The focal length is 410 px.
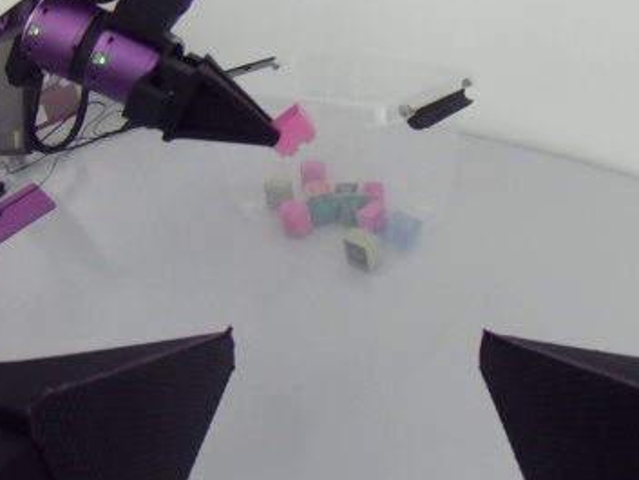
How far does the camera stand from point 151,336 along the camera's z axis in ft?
1.214

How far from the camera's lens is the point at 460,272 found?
39.0 cm

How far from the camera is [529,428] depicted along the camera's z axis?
0.237ft

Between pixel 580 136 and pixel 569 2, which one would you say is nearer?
pixel 569 2

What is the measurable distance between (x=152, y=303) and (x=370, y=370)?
0.241 metres

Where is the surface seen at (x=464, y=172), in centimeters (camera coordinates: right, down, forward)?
(20.9, -9.8, 56.7)

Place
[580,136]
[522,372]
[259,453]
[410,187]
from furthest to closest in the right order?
[580,136], [410,187], [259,453], [522,372]

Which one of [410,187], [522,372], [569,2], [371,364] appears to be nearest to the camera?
[522,372]

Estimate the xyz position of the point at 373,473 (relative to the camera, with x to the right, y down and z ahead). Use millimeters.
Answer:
(32, 154, 239)

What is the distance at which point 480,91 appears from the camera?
0.642 m

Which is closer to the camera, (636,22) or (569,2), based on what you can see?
(636,22)

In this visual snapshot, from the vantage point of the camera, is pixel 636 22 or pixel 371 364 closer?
pixel 371 364

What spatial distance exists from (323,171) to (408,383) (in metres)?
0.191

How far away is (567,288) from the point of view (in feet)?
1.141

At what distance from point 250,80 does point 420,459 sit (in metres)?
0.469

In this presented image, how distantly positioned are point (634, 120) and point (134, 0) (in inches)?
26.10

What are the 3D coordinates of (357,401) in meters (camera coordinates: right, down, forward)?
(0.026, 0.120, 0.289)

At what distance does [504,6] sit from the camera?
1.746 feet

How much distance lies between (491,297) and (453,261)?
2.51 inches

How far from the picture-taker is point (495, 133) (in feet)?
2.173

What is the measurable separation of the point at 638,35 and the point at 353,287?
1.803 ft

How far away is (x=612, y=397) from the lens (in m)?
0.048

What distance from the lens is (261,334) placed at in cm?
35.9
